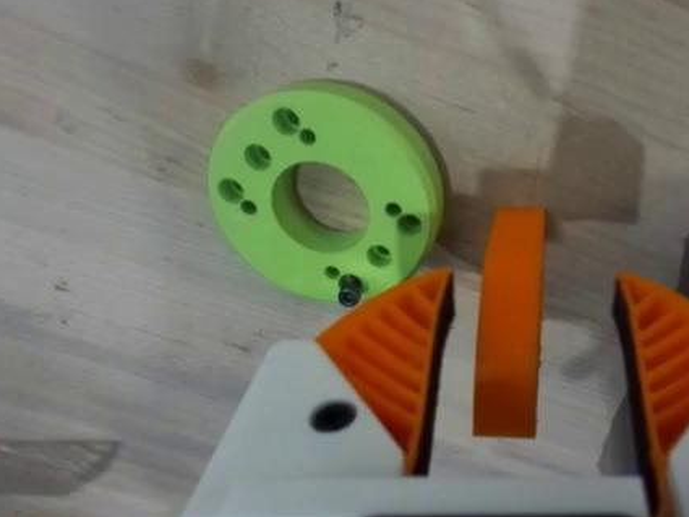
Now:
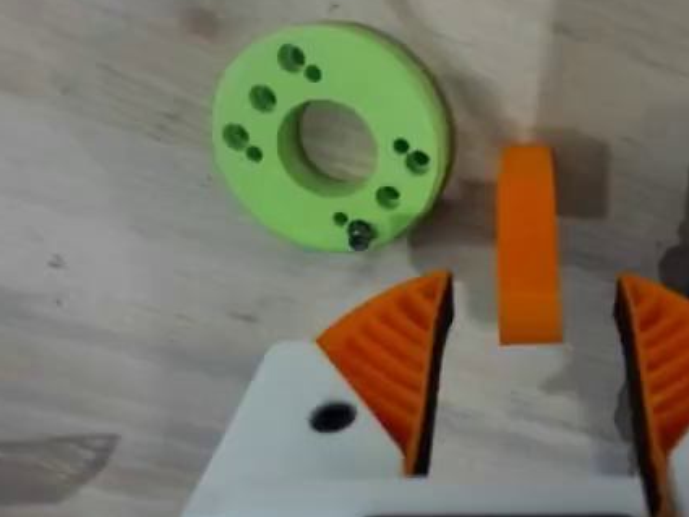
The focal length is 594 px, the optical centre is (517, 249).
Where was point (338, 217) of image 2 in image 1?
[329, 271]
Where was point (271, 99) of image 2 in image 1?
[266, 157]
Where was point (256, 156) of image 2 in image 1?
[251, 209]
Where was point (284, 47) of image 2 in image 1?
[279, 111]
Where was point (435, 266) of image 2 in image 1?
hidden
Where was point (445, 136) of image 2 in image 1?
[436, 201]
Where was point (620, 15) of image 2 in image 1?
[621, 89]
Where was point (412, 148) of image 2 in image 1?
[404, 212]
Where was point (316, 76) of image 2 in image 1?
[311, 140]
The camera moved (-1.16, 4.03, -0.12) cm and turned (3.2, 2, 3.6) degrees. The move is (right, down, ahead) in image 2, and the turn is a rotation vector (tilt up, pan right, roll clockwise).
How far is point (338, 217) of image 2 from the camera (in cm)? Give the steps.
Match in image 1: (329, 271)
Lens distortion: small
With the camera's turn undone = (329, 271) rotated by (-3.2, -2, -3.6) degrees = (308, 317)
Disparity in y = 317 - 217 = 100 px
Pixels from centre = 317 - 249 = 68 px
Depth = (focal length · move down - pixels from centre · move ahead) / disparity = (594 · 4.03 - 68 · (-0.12)) / 100 = (2393.82 - (-8.16)) / 100 = 2401.98 / 100 = 24.0 cm
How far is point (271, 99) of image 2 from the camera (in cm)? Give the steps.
Match in image 1: (266, 157)
Lens distortion: small
With the camera's turn undone = (266, 157) rotated by (-3.2, -2, -3.6) degrees = (239, 206)
Disparity in y = 206 - 99 = 107 px
Pixels from centre = 206 - 249 = -43 px
Depth = (focal length · move down - pixels from centre · move ahead) / disparity = (594 · 4.03 - (-43) · (-0.12)) / 107 = (2393.82 - 5.16) / 107 = 2388.66 / 107 = 22.3 cm
